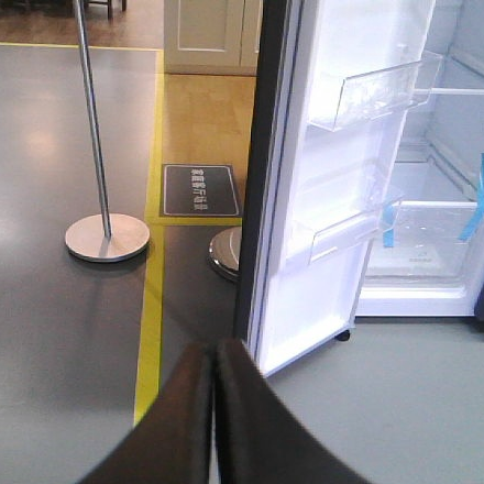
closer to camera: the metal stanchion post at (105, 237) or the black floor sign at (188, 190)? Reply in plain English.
Of the metal stanchion post at (105, 237) and the black floor sign at (188, 190), the lower depth value goes to the metal stanchion post.
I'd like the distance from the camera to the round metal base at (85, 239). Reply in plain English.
From the look of it, the round metal base at (85, 239) is 175.2 centimeters from the camera.
